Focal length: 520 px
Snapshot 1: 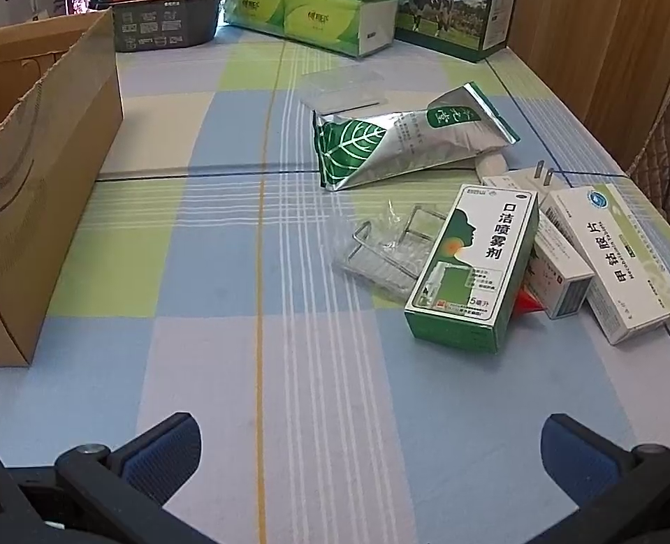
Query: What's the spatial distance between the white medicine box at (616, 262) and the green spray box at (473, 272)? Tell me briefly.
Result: Around 12.0 cm.
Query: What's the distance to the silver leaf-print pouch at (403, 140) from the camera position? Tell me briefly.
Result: Somewhere near 44.5 cm.
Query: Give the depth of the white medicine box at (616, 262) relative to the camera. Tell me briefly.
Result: Approximately 33.2 cm.
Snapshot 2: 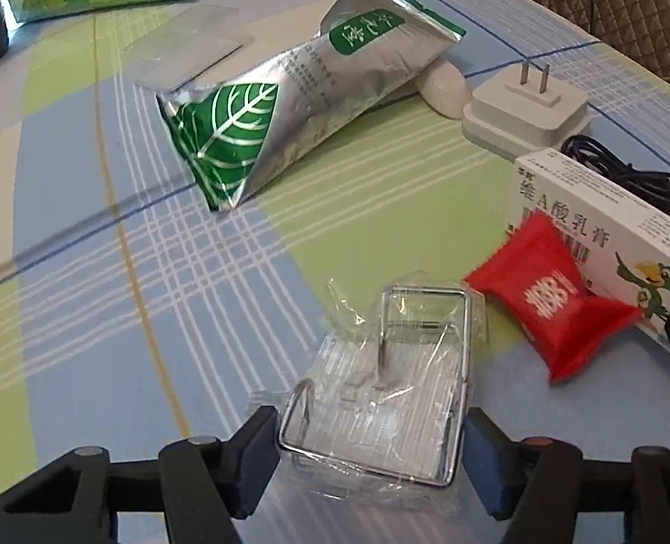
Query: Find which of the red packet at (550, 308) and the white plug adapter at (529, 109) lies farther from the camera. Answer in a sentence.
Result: The white plug adapter, it's more distant.
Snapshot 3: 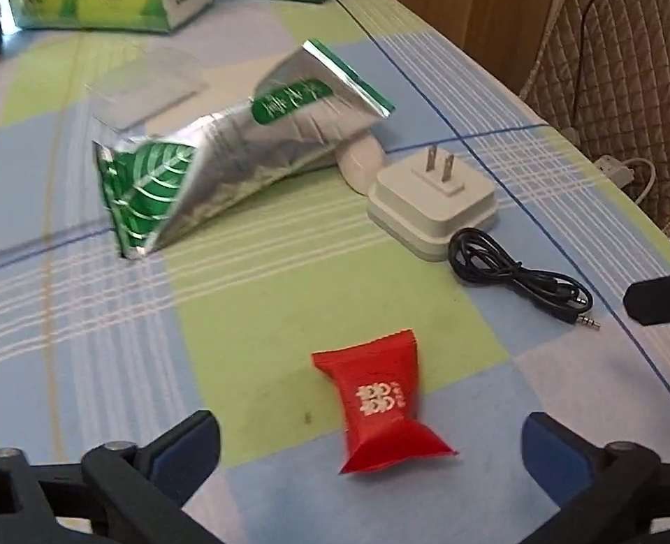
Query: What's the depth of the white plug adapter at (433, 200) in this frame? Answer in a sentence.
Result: It's about 28.5 cm away.
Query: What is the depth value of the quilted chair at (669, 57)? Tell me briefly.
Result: Roughly 60.6 cm.
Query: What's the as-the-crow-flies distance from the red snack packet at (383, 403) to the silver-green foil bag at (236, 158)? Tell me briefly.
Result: Roughly 17.2 cm in a straight line.
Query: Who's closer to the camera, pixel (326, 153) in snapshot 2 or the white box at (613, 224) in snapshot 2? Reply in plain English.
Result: The white box at (613, 224) in snapshot 2, by the look of it.
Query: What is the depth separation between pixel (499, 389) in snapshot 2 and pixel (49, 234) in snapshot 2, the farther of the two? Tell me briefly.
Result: Around 8.1 cm deeper.
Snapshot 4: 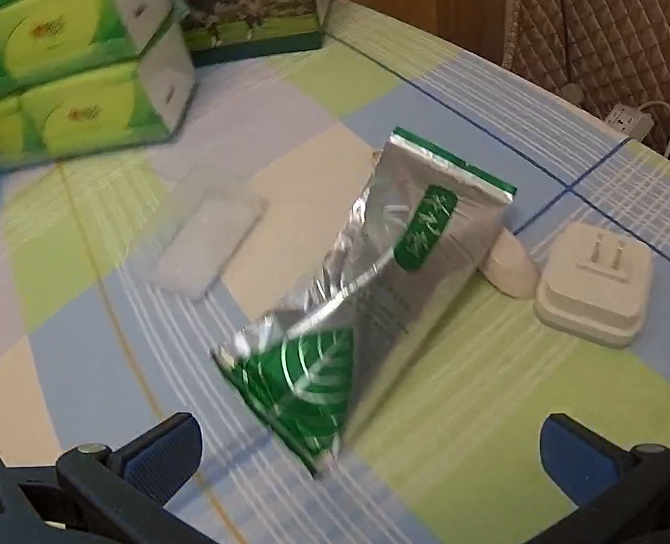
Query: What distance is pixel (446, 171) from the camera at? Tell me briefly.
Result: Estimated at 29.8 cm.
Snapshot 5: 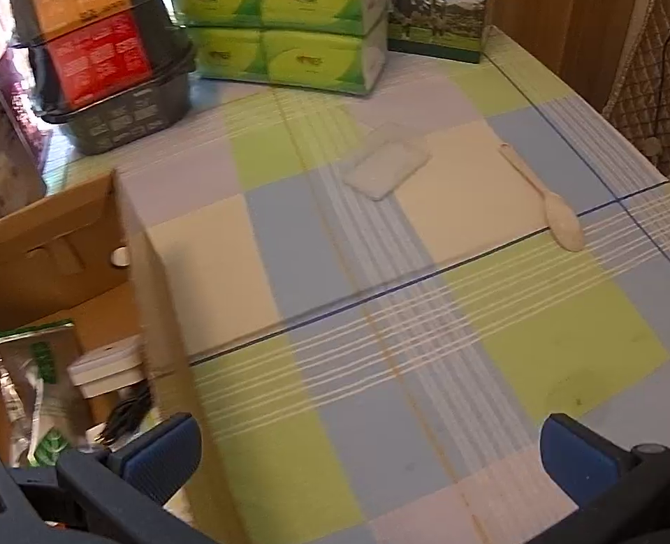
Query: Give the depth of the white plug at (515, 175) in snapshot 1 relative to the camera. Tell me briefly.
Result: Maybe 43.1 cm.
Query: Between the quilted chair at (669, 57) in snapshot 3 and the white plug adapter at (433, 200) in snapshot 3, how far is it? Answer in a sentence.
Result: I'd say 60.9 cm.
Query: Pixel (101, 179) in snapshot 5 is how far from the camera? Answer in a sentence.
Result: That's 38.5 cm.
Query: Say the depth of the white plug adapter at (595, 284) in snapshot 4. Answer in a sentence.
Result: The camera is 25.4 cm from the white plug adapter at (595, 284) in snapshot 4.
